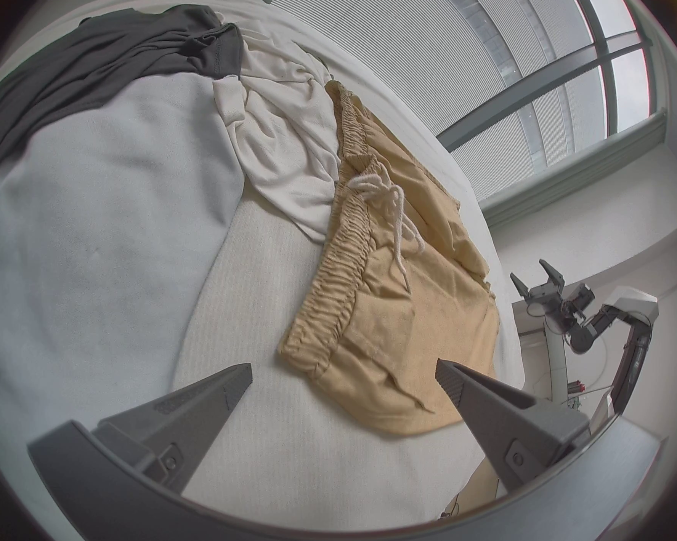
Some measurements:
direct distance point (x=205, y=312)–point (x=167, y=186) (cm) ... 6.9
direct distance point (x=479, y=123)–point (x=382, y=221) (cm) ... 145.4
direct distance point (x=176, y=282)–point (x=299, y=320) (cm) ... 6.8
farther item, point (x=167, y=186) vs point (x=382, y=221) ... point (x=382, y=221)
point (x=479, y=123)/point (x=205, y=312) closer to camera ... point (x=205, y=312)
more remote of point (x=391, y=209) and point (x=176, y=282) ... point (x=391, y=209)
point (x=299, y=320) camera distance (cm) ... 11.1
